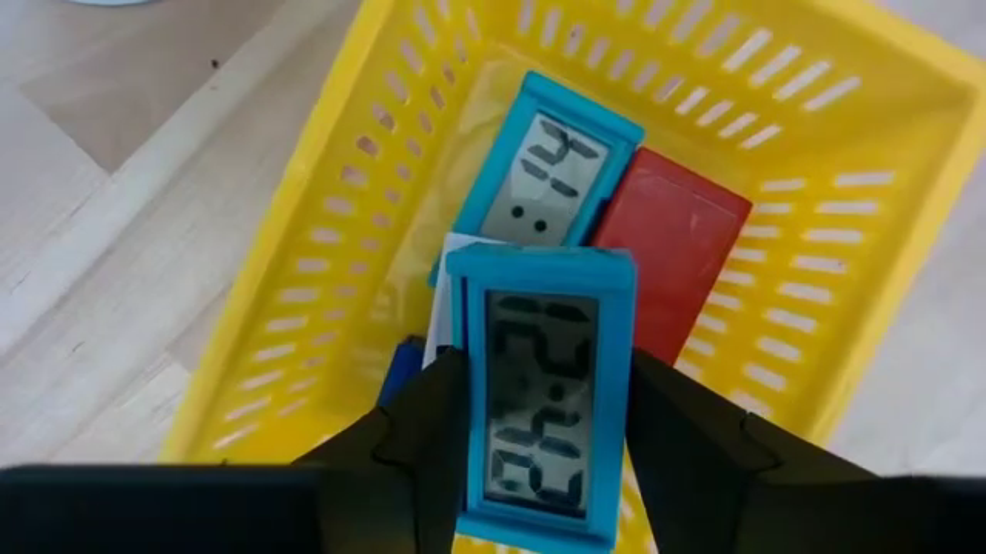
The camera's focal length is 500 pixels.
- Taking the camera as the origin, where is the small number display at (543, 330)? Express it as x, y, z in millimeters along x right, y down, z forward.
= (9, 9, 96)
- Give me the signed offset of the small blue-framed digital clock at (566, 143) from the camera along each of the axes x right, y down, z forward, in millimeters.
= (17, -34, 124)
